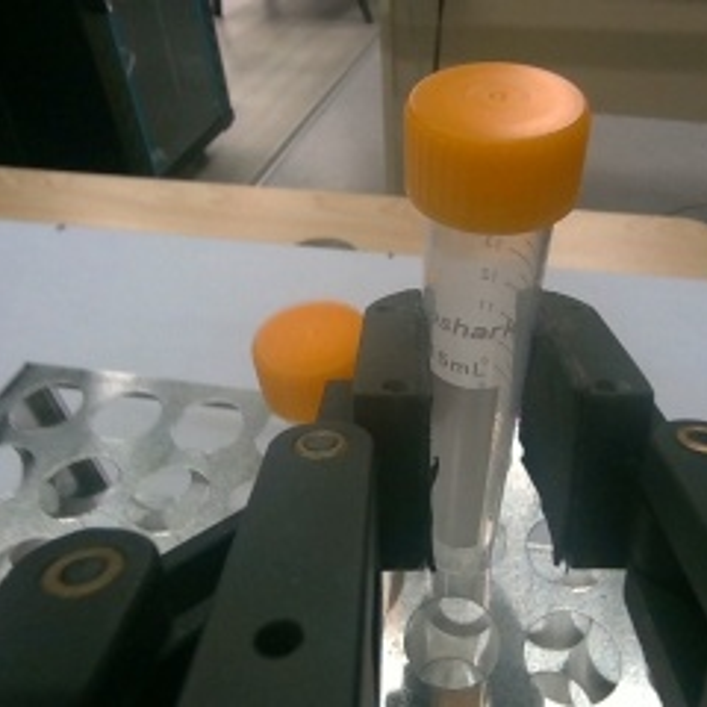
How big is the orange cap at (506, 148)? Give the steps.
Physical size ≈ 1.9 cm
Edge pixels: (405, 148), (584, 148)
Size in pixels = 584 - 405 = 179 px
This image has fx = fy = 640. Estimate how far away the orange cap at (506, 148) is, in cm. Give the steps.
Distance = focal length · physical size / size in pixels = 640 · 1.9 / 179 = 6.8 cm
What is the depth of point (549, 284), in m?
0.34
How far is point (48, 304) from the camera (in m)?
0.33
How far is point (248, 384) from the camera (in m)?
0.28
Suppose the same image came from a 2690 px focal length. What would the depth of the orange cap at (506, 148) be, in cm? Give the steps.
Distance = focal length · physical size / size in pixels = 2690 · 1.9 / 179 = 28.6 cm
